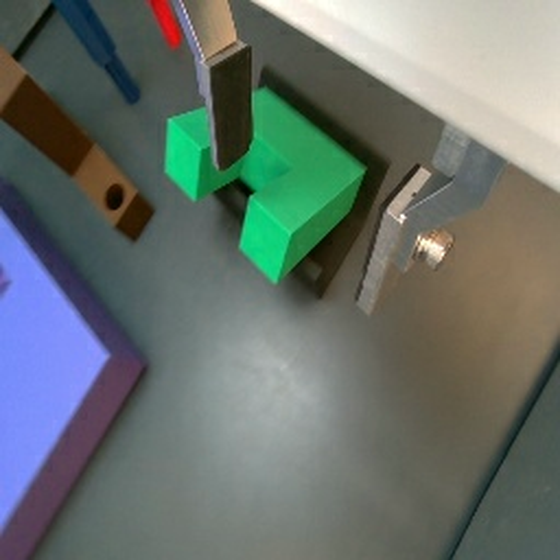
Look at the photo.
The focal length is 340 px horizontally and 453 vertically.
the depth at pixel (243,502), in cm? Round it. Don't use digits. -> Twenty-five centimetres.
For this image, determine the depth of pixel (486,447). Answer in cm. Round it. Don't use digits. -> Twenty-three centimetres.
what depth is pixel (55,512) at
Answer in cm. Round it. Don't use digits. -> Twenty-seven centimetres.
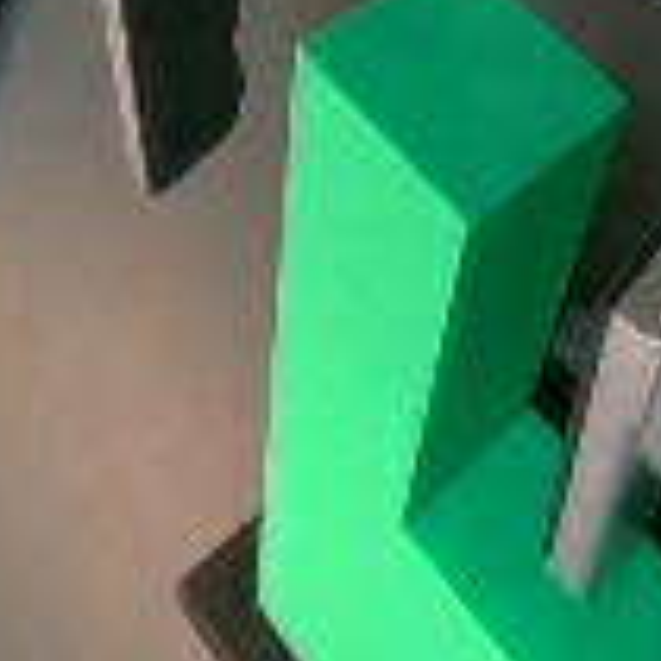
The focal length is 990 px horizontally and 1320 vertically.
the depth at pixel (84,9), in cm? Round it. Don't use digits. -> Twenty-eight centimetres.
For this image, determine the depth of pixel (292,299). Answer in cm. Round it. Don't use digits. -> Fifteen centimetres.
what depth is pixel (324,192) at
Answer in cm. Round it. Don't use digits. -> Thirteen centimetres.
